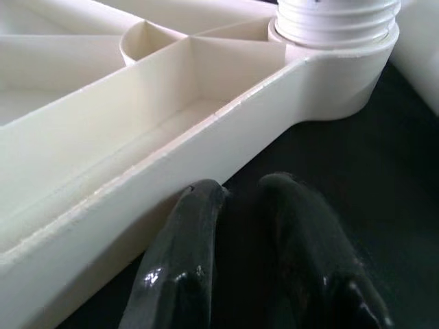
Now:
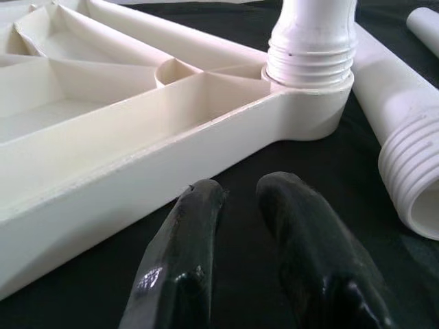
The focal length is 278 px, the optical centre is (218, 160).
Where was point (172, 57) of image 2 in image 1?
[142, 20]
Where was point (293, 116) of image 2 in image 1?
[320, 90]
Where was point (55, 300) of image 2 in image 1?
out of view
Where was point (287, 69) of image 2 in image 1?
[311, 23]
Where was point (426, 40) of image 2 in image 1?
out of view
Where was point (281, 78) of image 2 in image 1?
[301, 37]
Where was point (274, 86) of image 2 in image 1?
[292, 49]
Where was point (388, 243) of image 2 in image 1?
out of view
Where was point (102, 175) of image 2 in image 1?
[45, 237]
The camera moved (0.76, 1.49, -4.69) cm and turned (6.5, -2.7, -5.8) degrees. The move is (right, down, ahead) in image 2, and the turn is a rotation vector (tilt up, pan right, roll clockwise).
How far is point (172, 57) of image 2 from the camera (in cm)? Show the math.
In image 1: (142, 20)
Lens distortion: small
With the camera's turn undone = (142, 20) rotated by (-6.5, 2.7, 5.8) degrees = (171, 53)
Parallax in y = 53 − 57 = -4 px, too small to triangulate
Depth by eye ≈ 20.6 cm
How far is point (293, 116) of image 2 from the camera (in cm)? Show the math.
In image 1: (320, 90)
Lens distortion: small
With the camera's turn undone = (320, 90) rotated by (-6.5, 2.7, 5.8) degrees = (338, 133)
Parallax in x = 338 − 293 = 45 px
Pixels from centre = 338 − 218 = 120 px
Depth = (focal length × move right − pixels from centre × move ahead) / parallax = (278 × 0.76 − 120 × (-4.69)) / 45 = (211.28 − (-562.8)) / 45 = 774.08 / 45 = 17.2 cm
